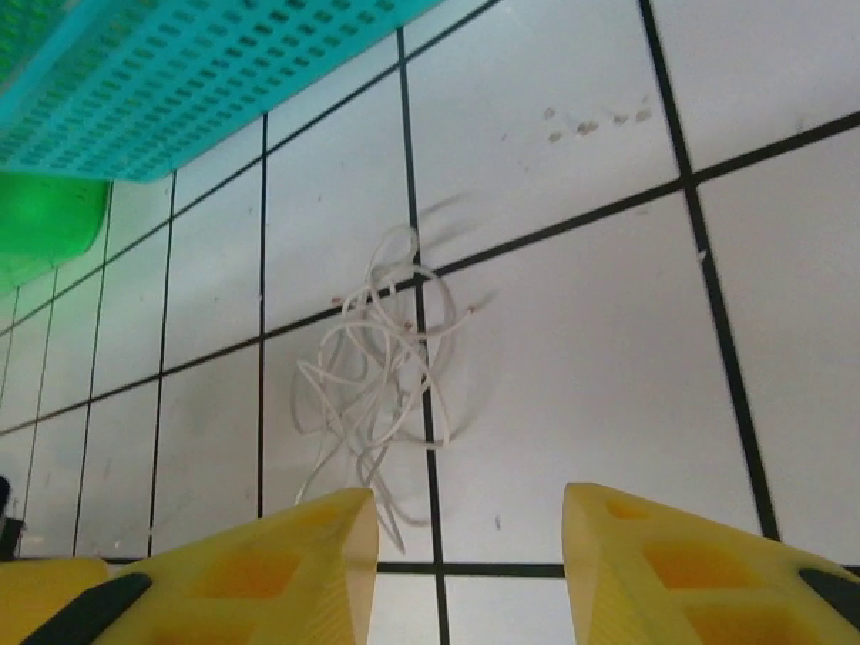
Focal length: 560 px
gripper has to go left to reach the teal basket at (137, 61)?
Yep
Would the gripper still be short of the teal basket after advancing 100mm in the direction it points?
Yep
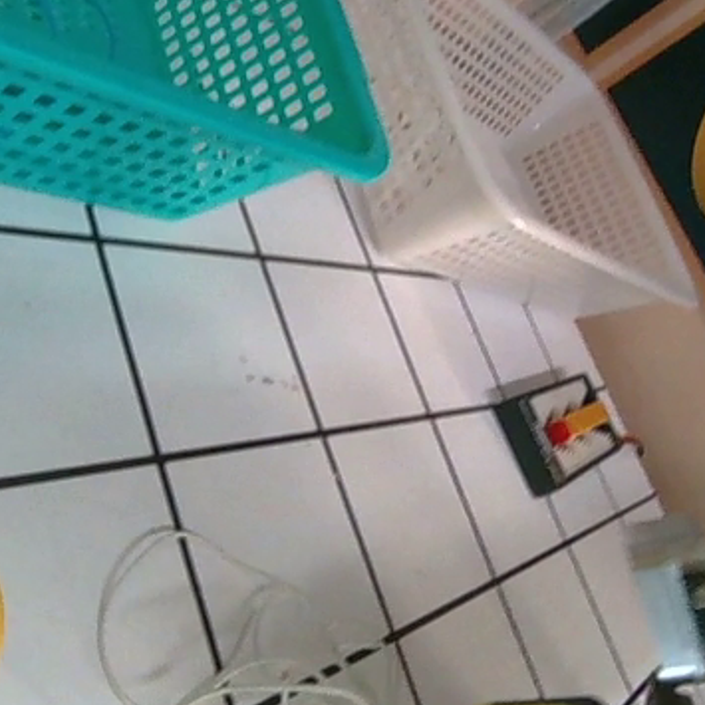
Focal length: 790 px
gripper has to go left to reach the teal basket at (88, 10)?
Yep
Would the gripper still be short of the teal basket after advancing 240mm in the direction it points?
Yep
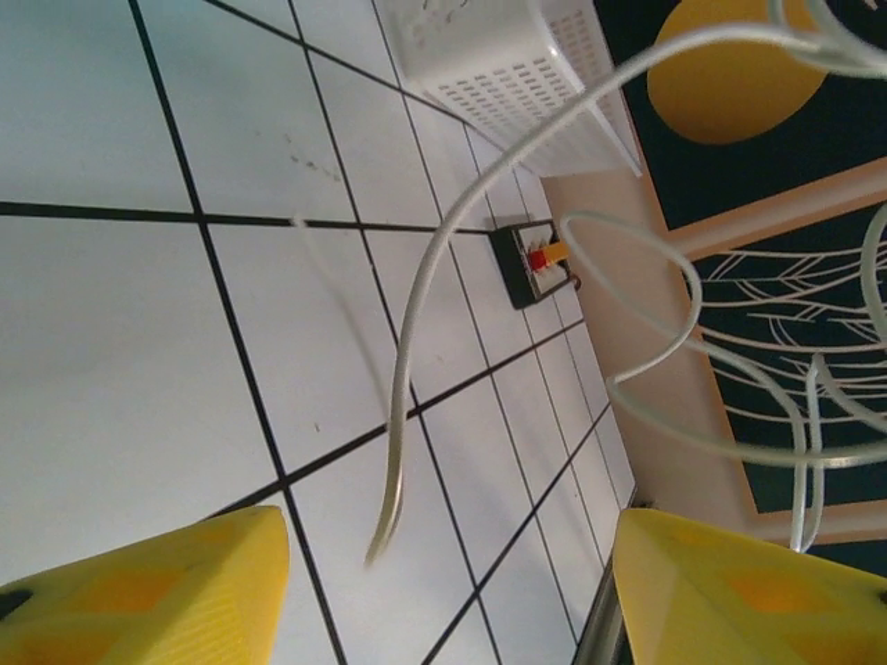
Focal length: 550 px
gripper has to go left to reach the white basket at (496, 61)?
Nope
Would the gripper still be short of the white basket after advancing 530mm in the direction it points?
Nope
